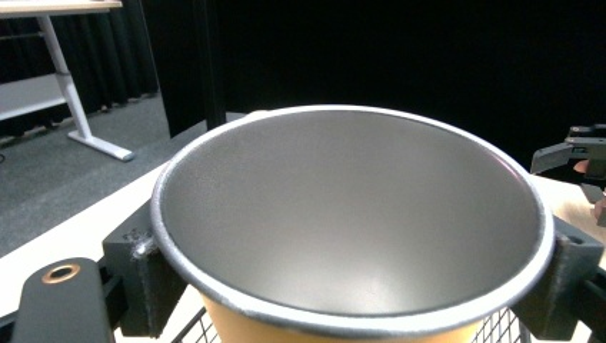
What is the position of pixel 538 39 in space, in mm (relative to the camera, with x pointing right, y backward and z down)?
(622, -814, -351)

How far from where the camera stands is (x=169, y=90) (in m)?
1.374

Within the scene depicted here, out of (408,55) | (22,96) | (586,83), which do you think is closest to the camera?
(586,83)

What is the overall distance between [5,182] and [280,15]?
1528 millimetres

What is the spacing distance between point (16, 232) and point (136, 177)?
1.613ft

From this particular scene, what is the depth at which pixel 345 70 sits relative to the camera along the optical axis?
1.139m

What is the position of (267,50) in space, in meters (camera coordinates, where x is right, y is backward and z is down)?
(-0.144, -1.271, -0.496)

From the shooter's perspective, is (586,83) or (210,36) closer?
(586,83)

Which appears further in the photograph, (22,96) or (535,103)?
(22,96)

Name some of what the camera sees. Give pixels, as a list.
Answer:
- cup (353,220)

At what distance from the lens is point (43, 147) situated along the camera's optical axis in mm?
1756

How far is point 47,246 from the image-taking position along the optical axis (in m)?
0.285

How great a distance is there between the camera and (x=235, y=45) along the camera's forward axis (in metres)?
1.339

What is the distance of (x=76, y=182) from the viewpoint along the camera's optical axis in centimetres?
150.2

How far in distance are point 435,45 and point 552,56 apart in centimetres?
29.9

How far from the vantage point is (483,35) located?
87.4 cm

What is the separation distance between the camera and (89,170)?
1.580 meters

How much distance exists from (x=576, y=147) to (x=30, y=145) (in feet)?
7.729
